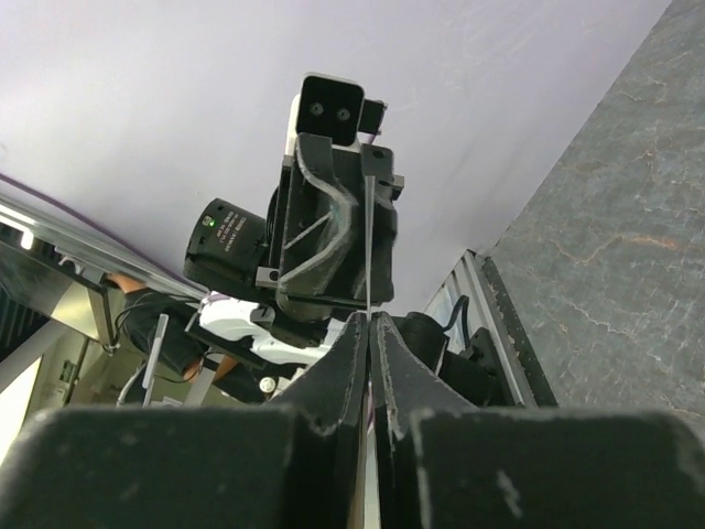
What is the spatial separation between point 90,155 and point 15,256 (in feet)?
0.598

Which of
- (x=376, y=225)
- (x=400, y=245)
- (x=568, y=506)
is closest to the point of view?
(x=568, y=506)

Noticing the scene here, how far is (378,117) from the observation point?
12.77 inches

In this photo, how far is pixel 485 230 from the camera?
2.522 ft

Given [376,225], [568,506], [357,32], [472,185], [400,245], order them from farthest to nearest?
[400,245], [472,185], [357,32], [376,225], [568,506]

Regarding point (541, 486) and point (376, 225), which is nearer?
point (541, 486)

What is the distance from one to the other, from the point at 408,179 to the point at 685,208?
1.358ft

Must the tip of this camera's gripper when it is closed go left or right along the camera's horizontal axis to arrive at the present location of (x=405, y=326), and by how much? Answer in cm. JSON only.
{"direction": "right", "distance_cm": 4.9}

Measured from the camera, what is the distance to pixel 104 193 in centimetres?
78.0

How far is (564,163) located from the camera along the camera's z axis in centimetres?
60.7

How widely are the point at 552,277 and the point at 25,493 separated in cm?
54.4

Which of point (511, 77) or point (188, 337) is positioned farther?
point (188, 337)

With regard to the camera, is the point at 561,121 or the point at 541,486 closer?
the point at 541,486

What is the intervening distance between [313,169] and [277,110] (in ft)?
1.577

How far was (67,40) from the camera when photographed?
2.218 feet

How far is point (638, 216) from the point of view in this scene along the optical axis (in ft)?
1.406

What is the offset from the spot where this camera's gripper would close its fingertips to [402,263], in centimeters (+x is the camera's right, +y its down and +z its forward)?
(8.0, -1.9, 65.7)

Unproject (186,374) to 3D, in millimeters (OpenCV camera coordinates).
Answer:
(-296, 197, 866)

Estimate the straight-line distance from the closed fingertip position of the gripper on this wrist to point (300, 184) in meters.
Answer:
0.148

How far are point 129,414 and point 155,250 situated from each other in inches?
33.41

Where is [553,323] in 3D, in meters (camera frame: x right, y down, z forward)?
(0.207, 0.061, 0.478)

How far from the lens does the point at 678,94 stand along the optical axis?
454mm

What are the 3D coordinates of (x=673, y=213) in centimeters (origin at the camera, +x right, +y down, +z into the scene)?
(27.3, -4.4, 38.9)

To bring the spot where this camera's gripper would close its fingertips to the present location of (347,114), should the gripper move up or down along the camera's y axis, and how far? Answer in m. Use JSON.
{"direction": "up", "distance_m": 0.119}

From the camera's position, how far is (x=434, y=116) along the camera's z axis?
69.2cm

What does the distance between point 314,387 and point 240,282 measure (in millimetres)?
274

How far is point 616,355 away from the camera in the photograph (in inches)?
14.91
